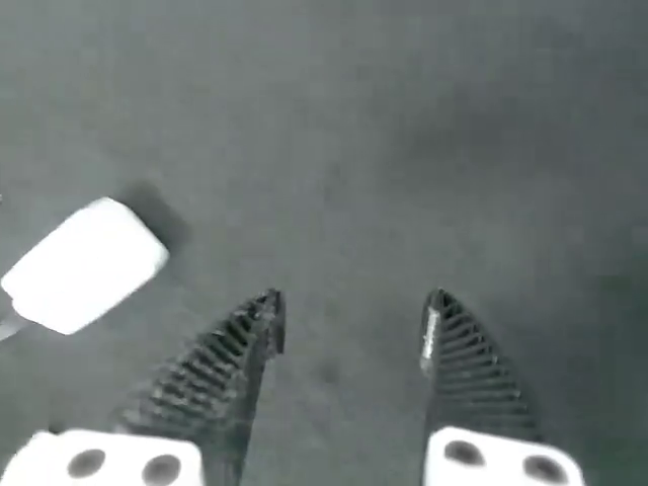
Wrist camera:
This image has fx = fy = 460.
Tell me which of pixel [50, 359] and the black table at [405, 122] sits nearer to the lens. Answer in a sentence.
In this photo, of pixel [50, 359] and the black table at [405, 122], the one closer to the camera is the black table at [405, 122].
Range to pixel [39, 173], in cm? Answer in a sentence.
The estimated depth of pixel [39, 173] from the camera is 17.5 centimetres.
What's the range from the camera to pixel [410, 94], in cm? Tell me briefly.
Pixel [410, 94] lies at roughly 16.1 centimetres from the camera.
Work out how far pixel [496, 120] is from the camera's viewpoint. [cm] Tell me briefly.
The z-distance from the camera to pixel [496, 120] is 16.2 centimetres.
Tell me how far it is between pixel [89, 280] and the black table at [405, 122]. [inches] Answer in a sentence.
Going straight from pixel [89, 280] to the black table at [405, 122] covers 5.2 inches.
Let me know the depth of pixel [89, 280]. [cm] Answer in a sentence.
The estimated depth of pixel [89, 280] from the camera is 17.3 centimetres.
